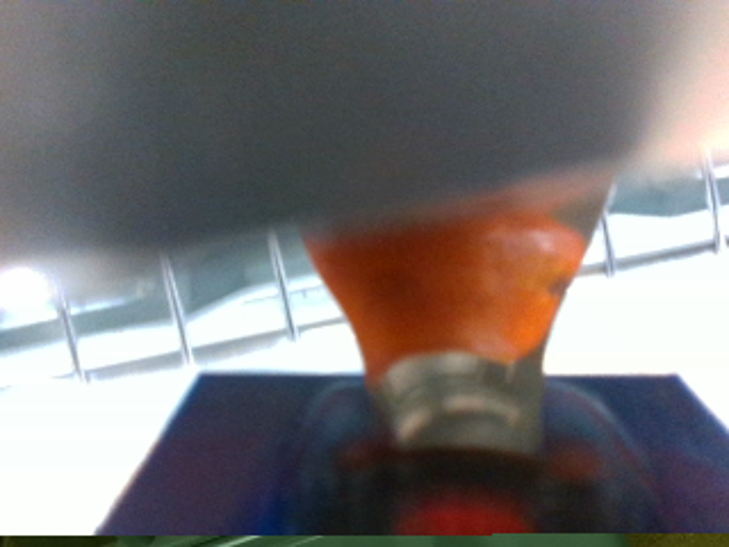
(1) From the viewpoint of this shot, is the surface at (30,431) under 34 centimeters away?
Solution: yes
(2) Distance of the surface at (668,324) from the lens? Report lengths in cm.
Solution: around 25.4 centimeters
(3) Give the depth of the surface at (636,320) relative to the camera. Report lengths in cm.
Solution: around 25.3 centimeters
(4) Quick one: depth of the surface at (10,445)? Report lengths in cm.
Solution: around 25.5 centimeters
